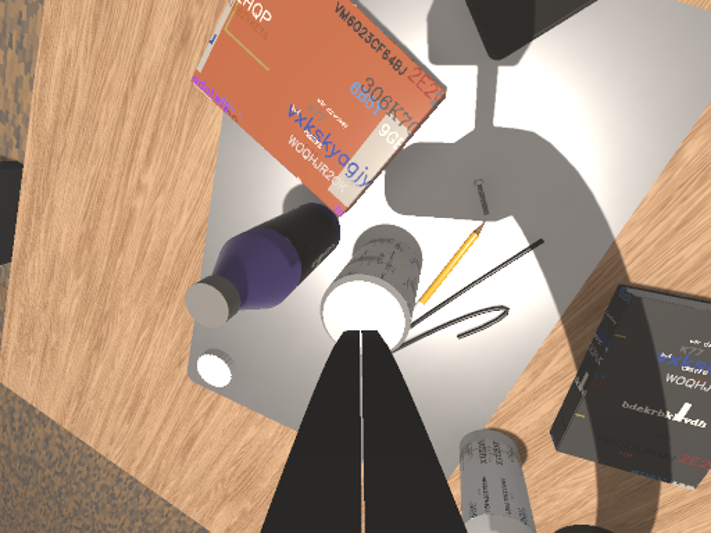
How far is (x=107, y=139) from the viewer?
15.64 inches

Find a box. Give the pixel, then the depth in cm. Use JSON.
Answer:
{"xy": [317, 90], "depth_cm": 28.2}

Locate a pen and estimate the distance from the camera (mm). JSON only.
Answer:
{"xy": [449, 267], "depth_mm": 340}

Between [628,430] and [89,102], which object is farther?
[89,102]

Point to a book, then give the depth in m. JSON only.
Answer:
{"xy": [643, 389], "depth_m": 0.316}

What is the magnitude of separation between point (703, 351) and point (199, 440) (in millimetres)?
646

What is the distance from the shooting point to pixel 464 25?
27.6 cm

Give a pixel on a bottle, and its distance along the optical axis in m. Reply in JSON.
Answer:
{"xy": [264, 264], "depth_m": 0.233}

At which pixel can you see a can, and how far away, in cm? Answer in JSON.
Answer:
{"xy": [374, 293], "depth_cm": 25.6}

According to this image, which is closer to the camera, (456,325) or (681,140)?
(681,140)

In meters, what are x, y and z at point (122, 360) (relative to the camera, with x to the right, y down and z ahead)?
(-0.362, 0.146, 0.529)

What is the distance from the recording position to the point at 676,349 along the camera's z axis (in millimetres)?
296

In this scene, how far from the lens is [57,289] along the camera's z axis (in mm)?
510

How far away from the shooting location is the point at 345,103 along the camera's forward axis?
0.919 ft

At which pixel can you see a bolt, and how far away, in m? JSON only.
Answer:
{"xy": [482, 196], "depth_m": 0.311}

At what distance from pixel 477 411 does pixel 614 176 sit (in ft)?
0.924

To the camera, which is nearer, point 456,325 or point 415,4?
point 415,4

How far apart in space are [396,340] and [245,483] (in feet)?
1.553

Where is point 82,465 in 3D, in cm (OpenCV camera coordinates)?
(-156.2, 114.1, 194.5)

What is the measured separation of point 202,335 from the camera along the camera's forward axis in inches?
18.41

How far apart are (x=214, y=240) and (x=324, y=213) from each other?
0.155 m

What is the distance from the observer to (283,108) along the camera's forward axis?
294 millimetres

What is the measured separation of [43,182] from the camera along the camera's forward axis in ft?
1.457
